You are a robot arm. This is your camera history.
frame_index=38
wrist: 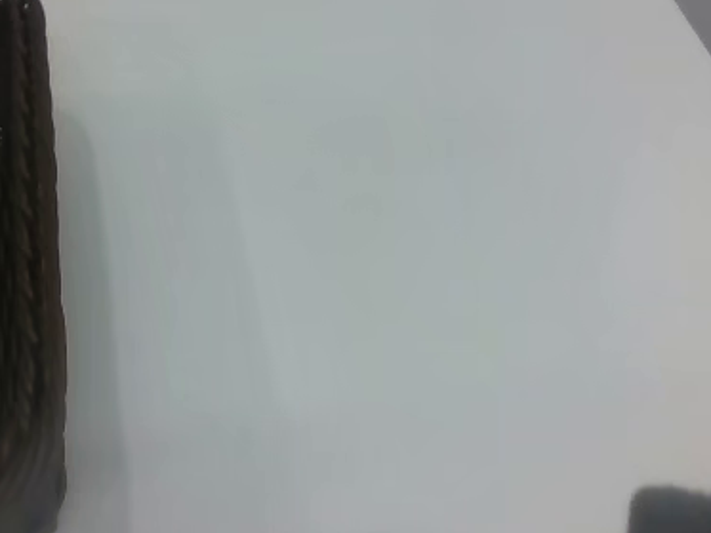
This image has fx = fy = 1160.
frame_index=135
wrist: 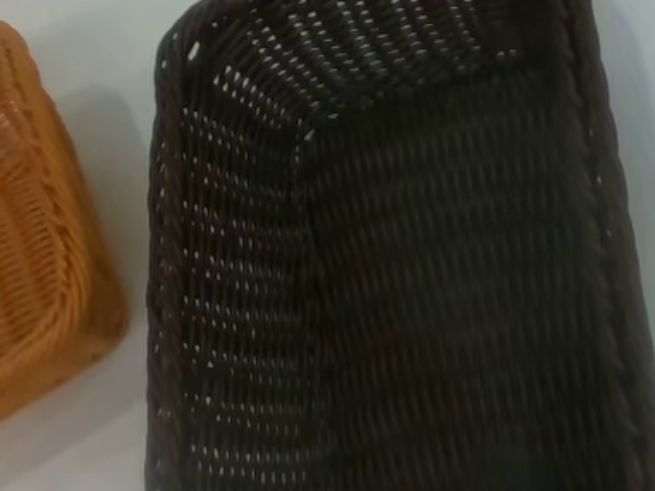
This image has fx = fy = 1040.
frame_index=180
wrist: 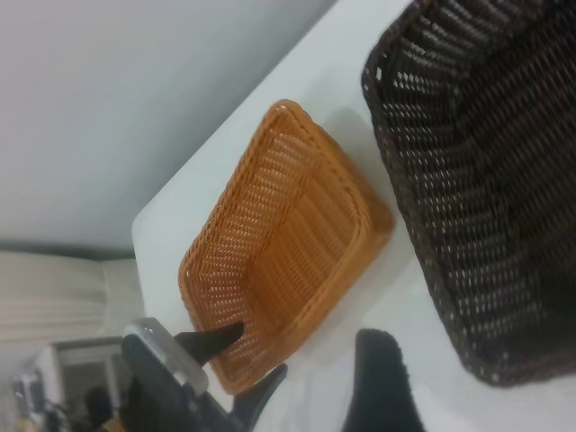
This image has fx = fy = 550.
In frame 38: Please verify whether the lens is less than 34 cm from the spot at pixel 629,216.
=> no
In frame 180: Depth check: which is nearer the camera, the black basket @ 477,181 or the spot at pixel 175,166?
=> The black basket @ 477,181 is nearer the lens.
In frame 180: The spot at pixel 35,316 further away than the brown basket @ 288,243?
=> yes
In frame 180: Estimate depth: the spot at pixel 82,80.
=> Around 72.9 cm.
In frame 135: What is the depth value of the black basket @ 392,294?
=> It's 50.0 cm away.
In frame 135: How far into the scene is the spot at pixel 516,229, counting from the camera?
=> Estimated at 48.6 cm.
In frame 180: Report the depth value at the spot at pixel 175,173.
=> The camera is 100.4 cm from the spot at pixel 175,173.
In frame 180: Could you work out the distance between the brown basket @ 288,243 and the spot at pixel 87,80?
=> That's roughly 34.8 cm.
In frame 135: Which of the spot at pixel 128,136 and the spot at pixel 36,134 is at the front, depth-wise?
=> The spot at pixel 36,134 is in front.
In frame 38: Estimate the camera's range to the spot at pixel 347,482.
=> Close to 48.6 cm.
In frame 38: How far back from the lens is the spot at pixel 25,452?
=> I'd say 37.1 cm.
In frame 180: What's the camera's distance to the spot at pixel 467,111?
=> 50.3 cm from the camera.
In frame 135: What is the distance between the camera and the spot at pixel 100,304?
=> Depth: 48.8 cm.
